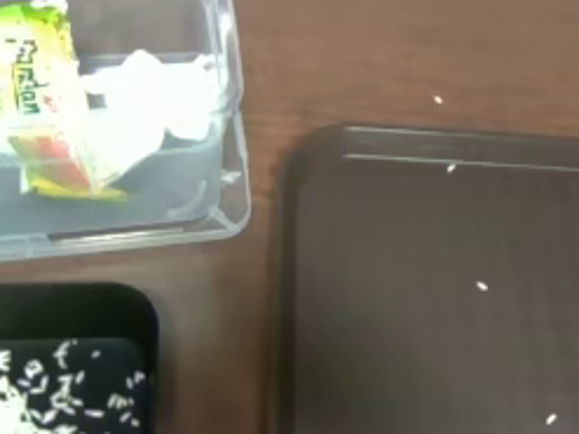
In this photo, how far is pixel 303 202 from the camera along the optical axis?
451 mm

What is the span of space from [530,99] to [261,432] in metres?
0.29

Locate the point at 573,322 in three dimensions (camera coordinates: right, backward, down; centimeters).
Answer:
(15.9, -41.2, 5.9)

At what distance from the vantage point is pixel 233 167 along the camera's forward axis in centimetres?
46.0

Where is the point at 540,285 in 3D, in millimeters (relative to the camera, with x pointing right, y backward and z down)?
(144, -425, 39)

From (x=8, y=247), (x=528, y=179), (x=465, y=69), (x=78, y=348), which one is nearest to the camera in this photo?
(x=78, y=348)

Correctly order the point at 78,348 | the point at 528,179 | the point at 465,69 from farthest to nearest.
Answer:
the point at 465,69, the point at 528,179, the point at 78,348

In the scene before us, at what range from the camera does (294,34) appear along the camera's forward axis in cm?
53.7

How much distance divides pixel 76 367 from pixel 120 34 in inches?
7.76

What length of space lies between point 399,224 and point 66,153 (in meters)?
0.19

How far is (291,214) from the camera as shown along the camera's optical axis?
1.461ft

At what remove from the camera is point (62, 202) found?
403mm

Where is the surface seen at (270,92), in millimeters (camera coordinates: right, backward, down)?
(-11, -505, -80)

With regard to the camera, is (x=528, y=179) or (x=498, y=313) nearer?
(x=498, y=313)

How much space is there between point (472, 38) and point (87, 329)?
0.33 m

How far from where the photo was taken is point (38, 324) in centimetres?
38.7

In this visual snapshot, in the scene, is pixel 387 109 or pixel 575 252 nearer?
pixel 575 252

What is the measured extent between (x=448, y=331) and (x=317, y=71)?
20.5 cm

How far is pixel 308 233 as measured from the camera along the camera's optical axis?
439 mm

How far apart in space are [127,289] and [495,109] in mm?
275

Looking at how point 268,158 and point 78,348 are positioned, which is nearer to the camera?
point 78,348

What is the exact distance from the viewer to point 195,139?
1.217 ft

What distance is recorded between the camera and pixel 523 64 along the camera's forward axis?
0.53 meters
